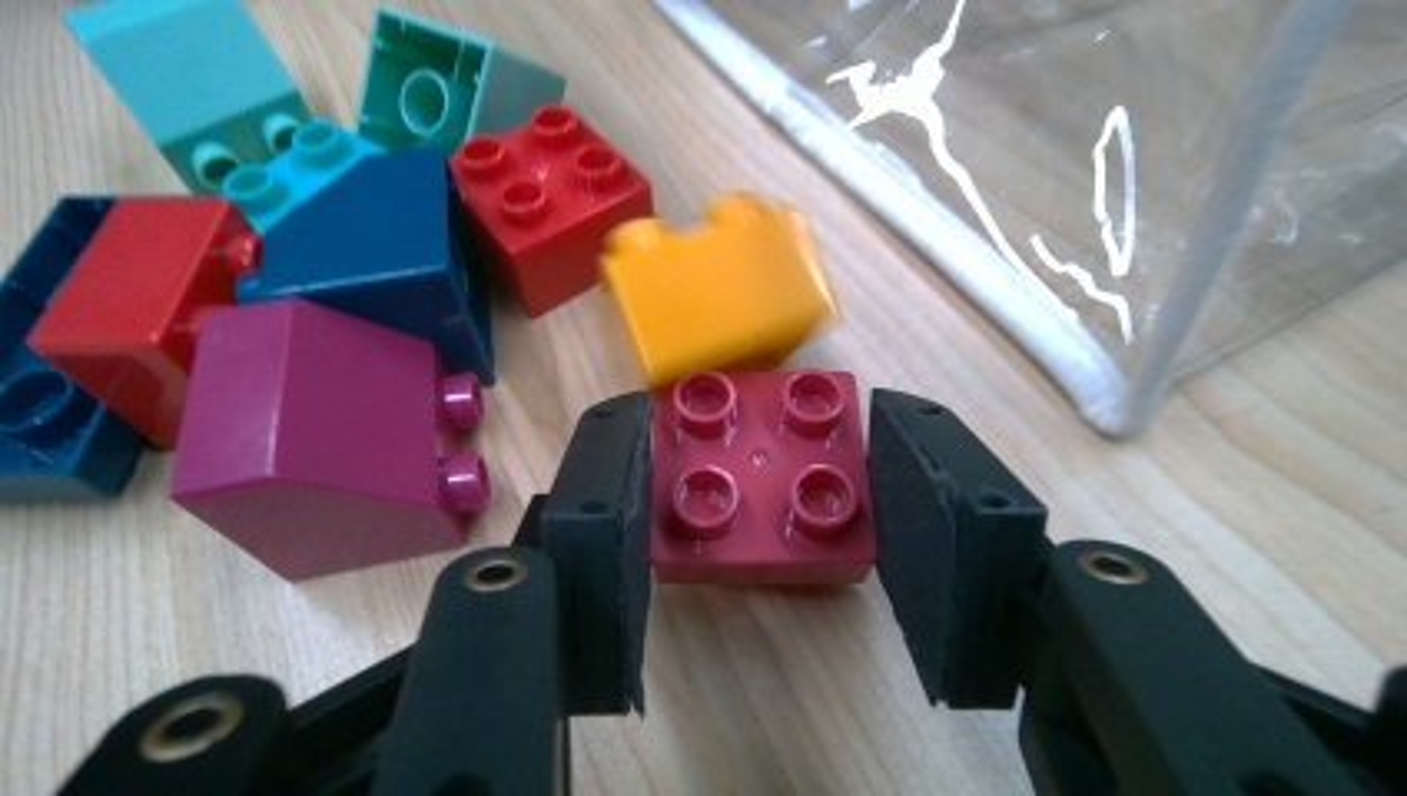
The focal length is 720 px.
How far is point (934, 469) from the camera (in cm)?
7.5
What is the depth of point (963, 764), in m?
0.101
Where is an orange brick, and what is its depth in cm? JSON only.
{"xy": [715, 286], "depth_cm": 11.8}
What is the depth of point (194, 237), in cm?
11.6
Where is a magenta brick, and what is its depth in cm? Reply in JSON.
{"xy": [306, 439], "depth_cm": 9.7}
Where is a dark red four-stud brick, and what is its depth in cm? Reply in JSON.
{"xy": [764, 456], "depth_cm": 9.3}
